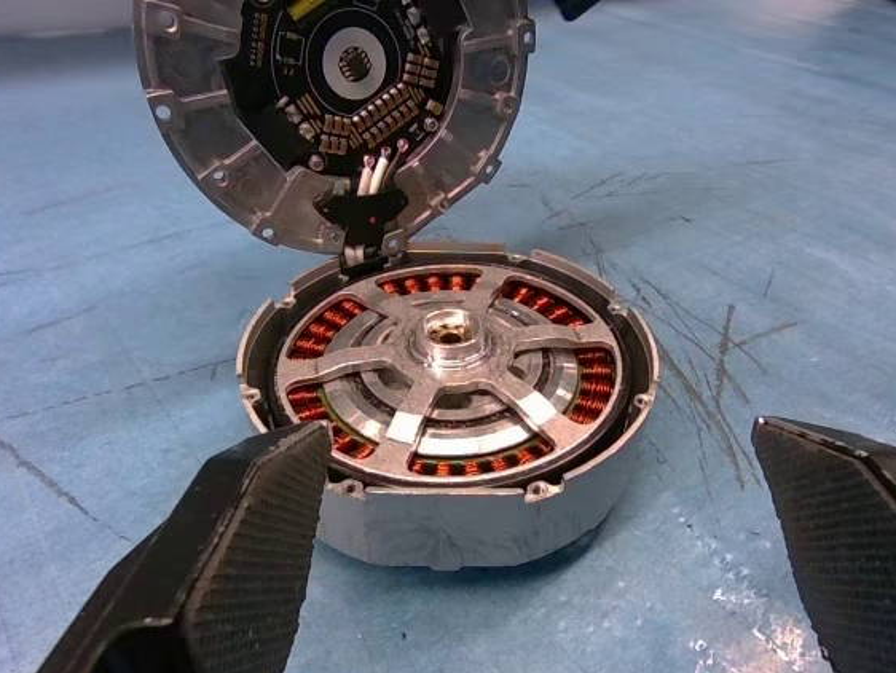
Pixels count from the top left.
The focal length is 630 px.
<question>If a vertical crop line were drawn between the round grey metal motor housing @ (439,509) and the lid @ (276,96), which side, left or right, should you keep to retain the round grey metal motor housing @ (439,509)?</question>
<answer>Right.</answer>
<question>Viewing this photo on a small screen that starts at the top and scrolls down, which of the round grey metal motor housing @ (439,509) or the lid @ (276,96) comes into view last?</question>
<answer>The round grey metal motor housing.</answer>
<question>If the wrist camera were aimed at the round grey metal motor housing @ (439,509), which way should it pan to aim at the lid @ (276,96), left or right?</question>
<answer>Left.</answer>
